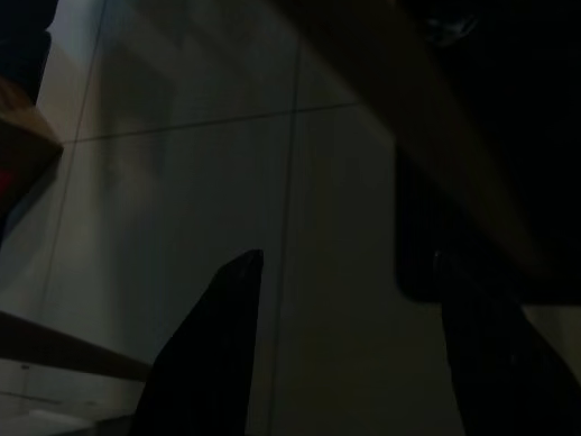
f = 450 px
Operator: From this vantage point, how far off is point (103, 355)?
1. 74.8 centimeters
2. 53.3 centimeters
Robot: 1
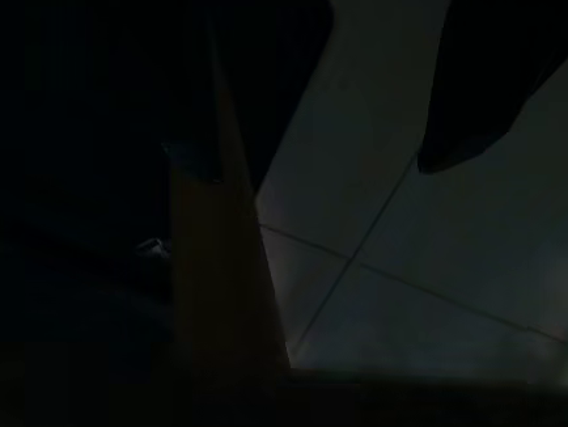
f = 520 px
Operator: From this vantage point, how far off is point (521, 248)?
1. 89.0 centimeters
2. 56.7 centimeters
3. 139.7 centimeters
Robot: 1
